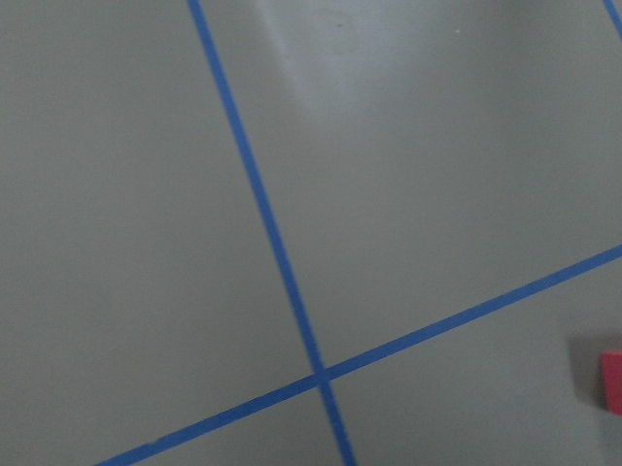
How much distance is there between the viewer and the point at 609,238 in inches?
16.34

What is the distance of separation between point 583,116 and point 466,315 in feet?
0.748

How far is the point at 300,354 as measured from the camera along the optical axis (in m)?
0.364

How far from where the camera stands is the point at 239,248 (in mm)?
371

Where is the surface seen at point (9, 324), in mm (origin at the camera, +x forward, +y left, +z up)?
(341, 229, -68)

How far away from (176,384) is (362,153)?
245 millimetres

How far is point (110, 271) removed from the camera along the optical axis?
35.6cm

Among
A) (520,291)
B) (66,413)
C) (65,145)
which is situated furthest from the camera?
(520,291)

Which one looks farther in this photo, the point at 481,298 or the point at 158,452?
the point at 481,298

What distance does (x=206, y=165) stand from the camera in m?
0.377

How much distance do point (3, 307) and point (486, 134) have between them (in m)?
0.429

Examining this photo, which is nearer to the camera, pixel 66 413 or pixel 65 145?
pixel 66 413

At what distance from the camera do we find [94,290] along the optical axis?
0.352m

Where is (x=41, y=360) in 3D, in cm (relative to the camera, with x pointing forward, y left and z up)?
(34.0, 20.4, -9.5)

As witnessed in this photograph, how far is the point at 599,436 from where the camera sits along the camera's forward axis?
38.4 centimetres

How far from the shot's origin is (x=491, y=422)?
1.229 ft

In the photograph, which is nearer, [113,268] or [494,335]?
[113,268]

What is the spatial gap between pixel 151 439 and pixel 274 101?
29.1 centimetres

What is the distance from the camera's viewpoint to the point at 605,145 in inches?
16.94

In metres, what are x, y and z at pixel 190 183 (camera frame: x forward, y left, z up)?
(0.374, 0.100, 0.043)

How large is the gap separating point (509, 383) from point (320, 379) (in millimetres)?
162

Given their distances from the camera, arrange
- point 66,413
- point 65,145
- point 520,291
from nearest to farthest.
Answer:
1. point 66,413
2. point 65,145
3. point 520,291

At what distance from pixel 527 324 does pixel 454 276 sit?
7.7 centimetres
